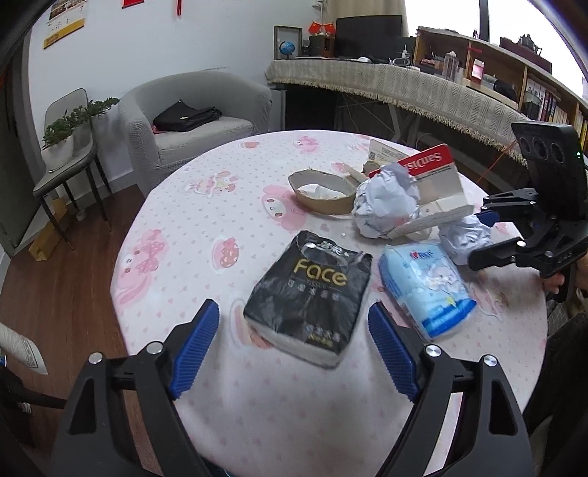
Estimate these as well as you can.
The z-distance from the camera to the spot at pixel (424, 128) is 0.92m.
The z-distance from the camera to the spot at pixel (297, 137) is 0.35m.
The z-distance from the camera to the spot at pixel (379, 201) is 0.15m.
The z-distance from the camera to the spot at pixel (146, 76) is 0.88m.
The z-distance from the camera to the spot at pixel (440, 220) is 0.14m.
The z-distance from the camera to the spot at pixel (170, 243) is 0.17m.
